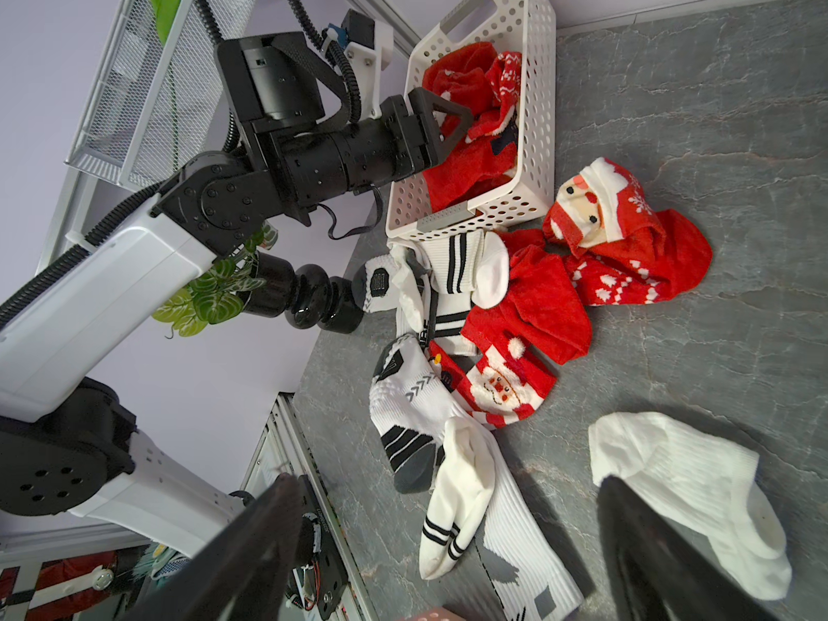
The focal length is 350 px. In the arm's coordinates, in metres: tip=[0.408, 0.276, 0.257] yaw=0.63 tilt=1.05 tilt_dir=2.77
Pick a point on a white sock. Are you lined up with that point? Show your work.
White sock: at (686, 485)
Going straight down, the gripper lands at: (662, 464)
Offset right in the image: about 0.013 m
Offset up in the image: about -0.012 m
Image right, in the arm's axes = (cos(yaw), sin(yaw)) = (cos(0.63), sin(0.63)) = (0.808, 0.589)
Image up, in the arm's axes = (-sin(yaw), cos(yaw)) = (-0.589, 0.808)
Move = offset right * image right + offset up * image up = 0.013 * (0.808, 0.589) + (-0.012) * (-0.589, 0.808) = (0.018, -0.002) m
Goal = tip + move = (0.408, 0.276) + (0.018, -0.002) = (0.426, 0.274) m
Distance to move = sqrt(0.018^2 + (-0.002)^2) = 0.018 m
Lined up (within 0.02 m)? 0.018 < 0.02, so yes
